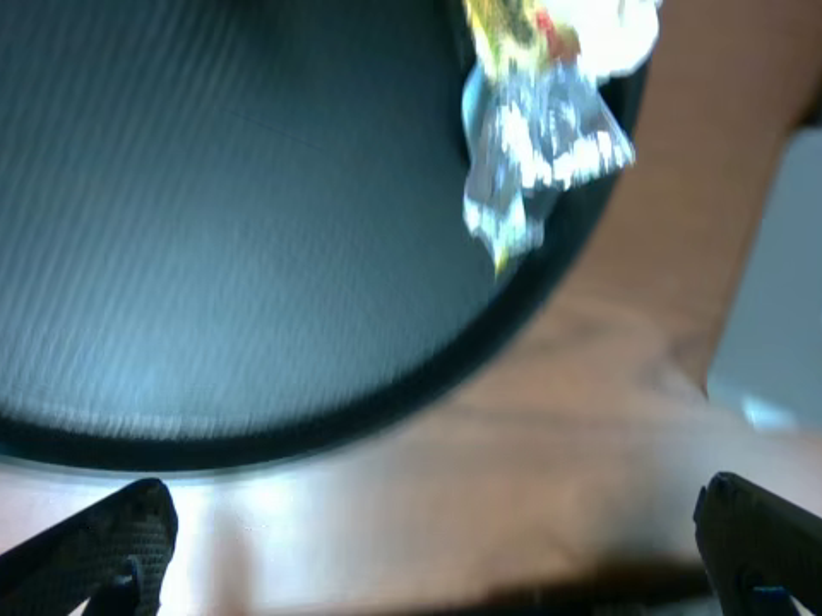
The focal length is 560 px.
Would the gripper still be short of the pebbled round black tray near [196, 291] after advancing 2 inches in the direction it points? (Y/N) Y.
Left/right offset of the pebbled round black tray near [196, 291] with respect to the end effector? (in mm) 100 left
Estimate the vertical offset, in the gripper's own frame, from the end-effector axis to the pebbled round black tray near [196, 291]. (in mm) 23 down
